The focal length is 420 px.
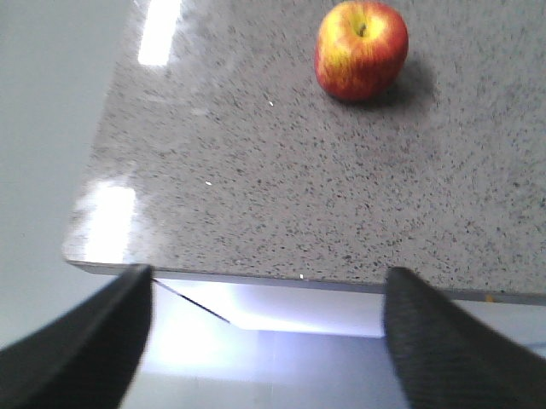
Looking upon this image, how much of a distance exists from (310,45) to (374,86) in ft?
0.28

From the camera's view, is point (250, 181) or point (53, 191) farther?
point (53, 191)

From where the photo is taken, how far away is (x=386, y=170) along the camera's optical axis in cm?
32.8

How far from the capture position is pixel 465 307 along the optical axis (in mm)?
317

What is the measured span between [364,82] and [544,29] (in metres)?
0.19

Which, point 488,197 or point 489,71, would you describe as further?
point 489,71

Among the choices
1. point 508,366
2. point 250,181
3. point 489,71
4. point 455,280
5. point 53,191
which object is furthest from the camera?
point 53,191

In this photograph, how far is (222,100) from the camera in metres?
0.36

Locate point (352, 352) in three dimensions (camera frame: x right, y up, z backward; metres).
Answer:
(0.198, -0.404, -1.055)

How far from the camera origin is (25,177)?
137.8 cm

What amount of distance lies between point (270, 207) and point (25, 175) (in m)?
1.33

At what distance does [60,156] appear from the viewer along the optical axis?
4.575 feet

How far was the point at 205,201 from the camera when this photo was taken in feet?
1.07

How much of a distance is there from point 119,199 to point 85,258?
0.165ft

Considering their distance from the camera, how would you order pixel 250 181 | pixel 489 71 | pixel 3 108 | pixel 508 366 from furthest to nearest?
pixel 3 108, pixel 489 71, pixel 250 181, pixel 508 366

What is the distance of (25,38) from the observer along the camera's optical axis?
1.64 m

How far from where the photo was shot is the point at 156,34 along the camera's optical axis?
397mm

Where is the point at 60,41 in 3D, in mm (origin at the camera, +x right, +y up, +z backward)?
(-804, 564, -1600)

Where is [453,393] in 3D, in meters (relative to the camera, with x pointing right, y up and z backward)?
(0.032, -0.037, -0.077)

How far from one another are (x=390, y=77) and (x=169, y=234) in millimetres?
207

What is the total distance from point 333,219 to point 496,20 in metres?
0.24

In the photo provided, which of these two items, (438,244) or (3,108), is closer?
(438,244)

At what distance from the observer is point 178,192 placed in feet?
1.09
